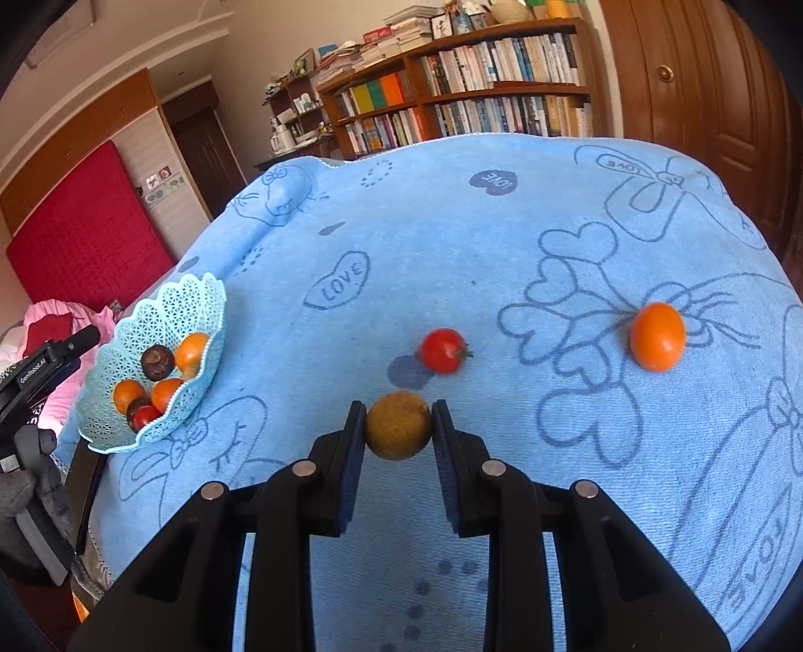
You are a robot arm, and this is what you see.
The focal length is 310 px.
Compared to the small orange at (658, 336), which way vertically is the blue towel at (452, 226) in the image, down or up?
Up.

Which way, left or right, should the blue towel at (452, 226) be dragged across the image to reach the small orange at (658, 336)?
Right.

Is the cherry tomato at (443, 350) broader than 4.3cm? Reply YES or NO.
NO.

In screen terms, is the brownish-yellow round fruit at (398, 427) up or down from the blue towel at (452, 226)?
Down.

